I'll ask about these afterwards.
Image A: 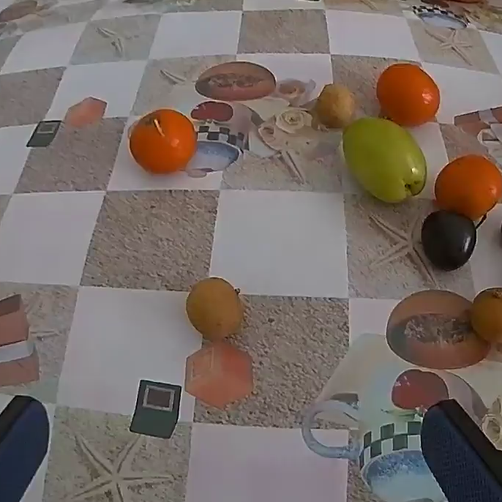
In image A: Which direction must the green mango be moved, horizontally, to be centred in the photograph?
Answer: left
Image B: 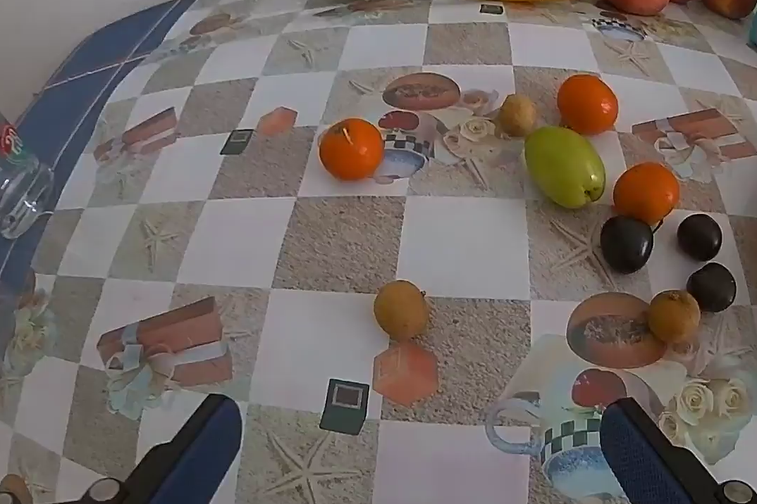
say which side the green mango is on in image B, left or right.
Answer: right
